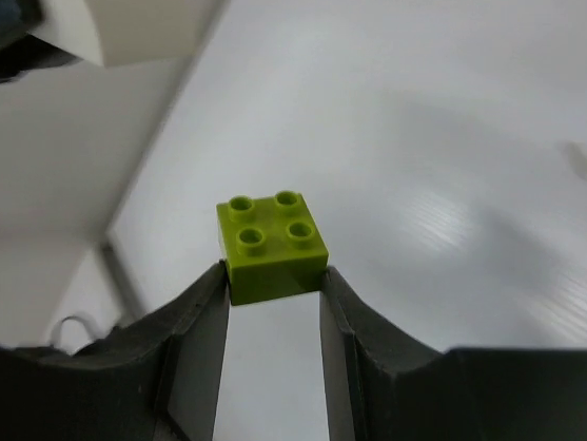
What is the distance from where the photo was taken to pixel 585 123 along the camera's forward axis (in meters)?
0.264

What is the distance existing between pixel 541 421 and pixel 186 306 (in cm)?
8.5

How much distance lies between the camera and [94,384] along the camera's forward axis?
0.047 meters

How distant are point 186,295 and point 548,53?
0.310 m

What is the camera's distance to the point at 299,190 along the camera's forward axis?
1.381 ft

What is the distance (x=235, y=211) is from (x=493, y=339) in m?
0.213

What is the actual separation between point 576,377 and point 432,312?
28.4 cm

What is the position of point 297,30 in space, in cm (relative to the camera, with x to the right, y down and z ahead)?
(0.5, -22.7, 49.2)

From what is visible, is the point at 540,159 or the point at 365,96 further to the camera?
the point at 365,96

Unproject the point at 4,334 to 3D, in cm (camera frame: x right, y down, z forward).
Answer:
(-50.3, 19.9, 70.7)

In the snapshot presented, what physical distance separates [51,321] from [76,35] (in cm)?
78.6

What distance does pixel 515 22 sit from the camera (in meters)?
0.313

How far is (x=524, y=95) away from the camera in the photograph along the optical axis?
0.295 meters

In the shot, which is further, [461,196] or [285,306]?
[285,306]

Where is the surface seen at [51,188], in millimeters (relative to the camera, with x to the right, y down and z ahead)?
(-375, -50, 632)

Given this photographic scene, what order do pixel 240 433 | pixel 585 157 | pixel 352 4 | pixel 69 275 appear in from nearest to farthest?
pixel 585 157
pixel 240 433
pixel 352 4
pixel 69 275

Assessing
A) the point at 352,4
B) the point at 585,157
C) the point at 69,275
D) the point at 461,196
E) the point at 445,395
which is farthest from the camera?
the point at 69,275

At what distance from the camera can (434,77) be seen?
0.349 meters

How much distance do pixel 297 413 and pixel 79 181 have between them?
508mm

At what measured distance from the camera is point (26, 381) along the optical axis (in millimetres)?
40

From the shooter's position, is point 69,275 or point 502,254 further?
point 69,275

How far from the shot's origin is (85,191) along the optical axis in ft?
2.179

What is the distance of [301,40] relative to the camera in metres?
0.482
